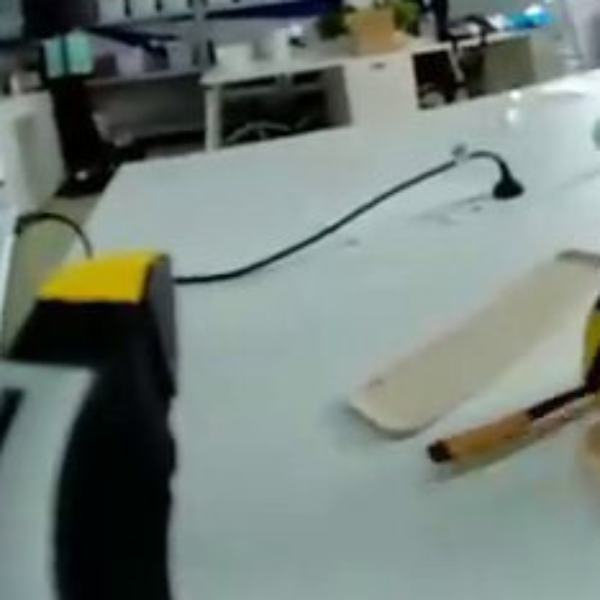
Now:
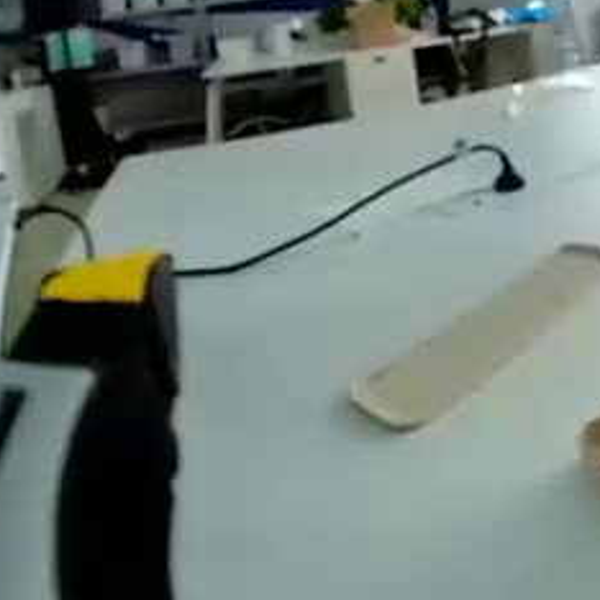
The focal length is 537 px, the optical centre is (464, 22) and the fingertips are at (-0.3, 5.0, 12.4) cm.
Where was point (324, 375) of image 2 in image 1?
[323, 380]
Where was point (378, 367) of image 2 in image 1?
[376, 374]
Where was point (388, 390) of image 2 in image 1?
[385, 396]
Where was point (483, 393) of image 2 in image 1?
[480, 400]
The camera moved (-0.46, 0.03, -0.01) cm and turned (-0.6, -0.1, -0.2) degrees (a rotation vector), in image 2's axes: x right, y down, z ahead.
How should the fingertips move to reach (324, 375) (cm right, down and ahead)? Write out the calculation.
Same point in image 1: (323, 380)
Lens distortion: too large to triangulate
Depth: about 28.5 cm
Right of the camera: about -9.1 cm
Down from the camera: about 22.9 cm
From the fingertips = (right, down, depth) - fingertips = (-9.1, 22.9, 28.5) - (-0.3, 5.0, 12.4) = (-8.8, 17.9, 16.1) cm
Would closing now pinch that exact spot? no
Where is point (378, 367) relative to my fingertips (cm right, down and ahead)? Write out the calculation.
Same point in image 1: (376, 374)
Lens distortion: too large to triangulate
Depth: about 29.3 cm
Right of the camera: about -5.6 cm
Down from the camera: about 22.4 cm
From the fingertips = (right, down, depth) - fingertips = (-5.6, 22.4, 29.3) - (-0.3, 5.0, 12.4) = (-5.3, 17.4, 16.9) cm
Would closing now pinch that exact spot? no
